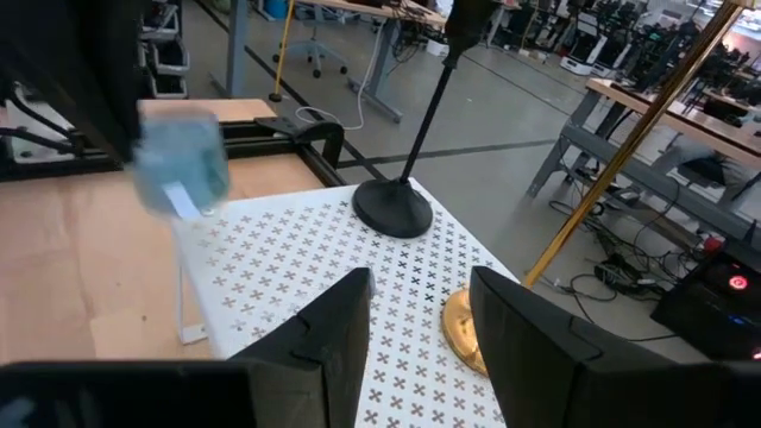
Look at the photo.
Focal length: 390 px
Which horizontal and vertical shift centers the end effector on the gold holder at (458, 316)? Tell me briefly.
Translate 37 mm right and 87 mm down.
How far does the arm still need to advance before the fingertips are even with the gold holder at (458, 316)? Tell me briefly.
Close to 108 mm.
